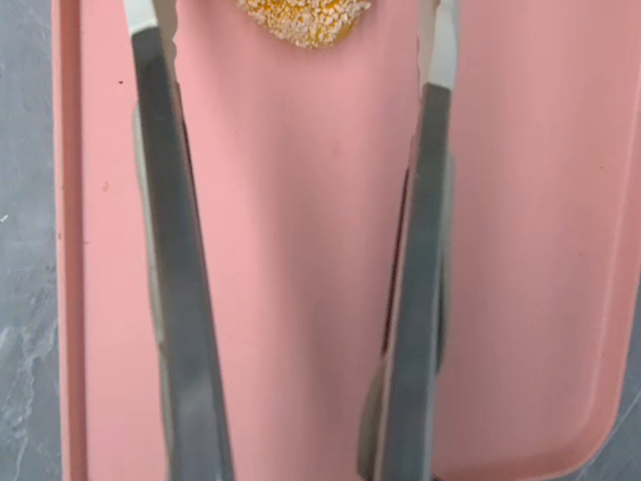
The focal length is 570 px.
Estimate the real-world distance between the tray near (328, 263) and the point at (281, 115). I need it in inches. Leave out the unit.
2.4
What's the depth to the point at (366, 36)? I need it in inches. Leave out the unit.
8.8
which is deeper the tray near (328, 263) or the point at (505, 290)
point at (505, 290)
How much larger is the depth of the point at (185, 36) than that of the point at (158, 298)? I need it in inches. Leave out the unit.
4.7
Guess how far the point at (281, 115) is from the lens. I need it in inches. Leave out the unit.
8.7
